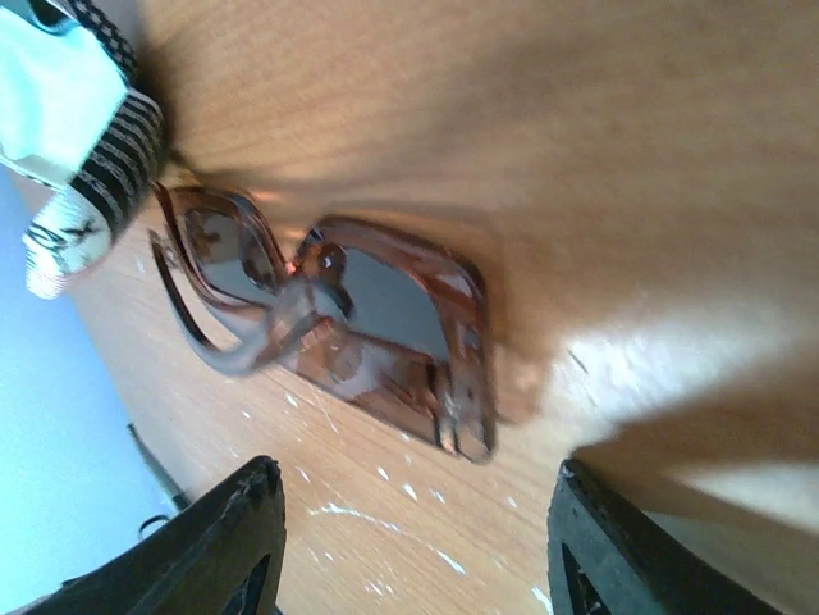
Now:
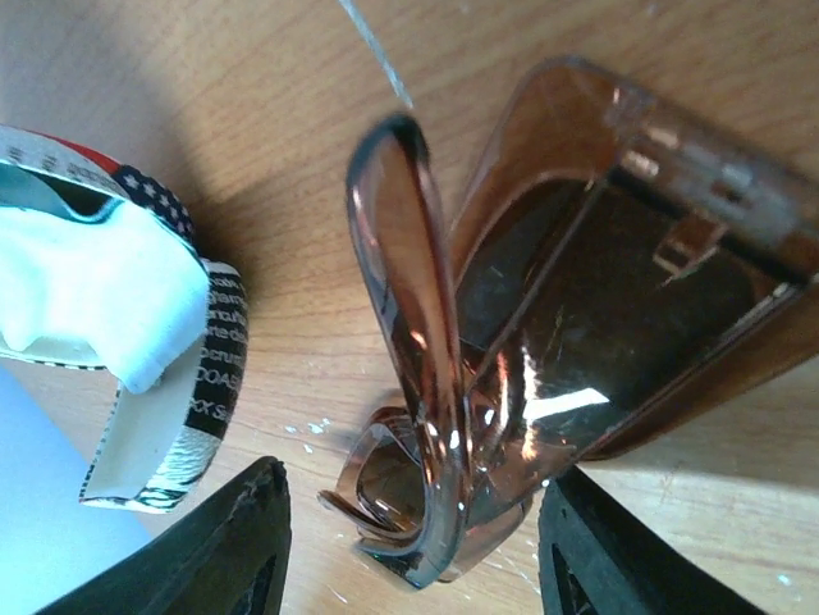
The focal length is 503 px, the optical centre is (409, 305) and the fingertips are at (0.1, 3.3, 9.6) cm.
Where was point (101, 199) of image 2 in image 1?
[59, 15]
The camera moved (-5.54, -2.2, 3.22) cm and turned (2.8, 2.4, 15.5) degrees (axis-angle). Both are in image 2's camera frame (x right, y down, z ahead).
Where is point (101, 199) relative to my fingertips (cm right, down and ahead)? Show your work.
Match in image 1: (59, 15)
Lens distortion: small
Without the rotation = (59, 15) rotated by (-2.8, -2.4, -15.5) degrees = (-28, 144)
Disparity in x = -28 - 101 = -129 px
Pixels from centre = -28 - 409 = -437 px
Depth = (focal length × move right - pixels from centre × move ahead) / disparity = (503 × (-5.54) - (-437) × 3.22) / (-129) = (-2786.62 - (-1407.14)) / (-129) = -1379.48 / (-129) = 10.7 cm
Right of the camera = (x - centre x) × depth / focal length = (101 - 409) × 10.7 / 503 = -6.6 cm
Down from the camera = (y - centre y) × depth / focal length = (199 - 305) × 10.7 / 503 = -2.3 cm
From the fingertips = (right, down, depth) - fingertips = (-6.6, -2.3, 10.7) - (0.1, 3.3, 9.6) = (-6.7, -5.6, 1.1) cm
Between the fingers? no
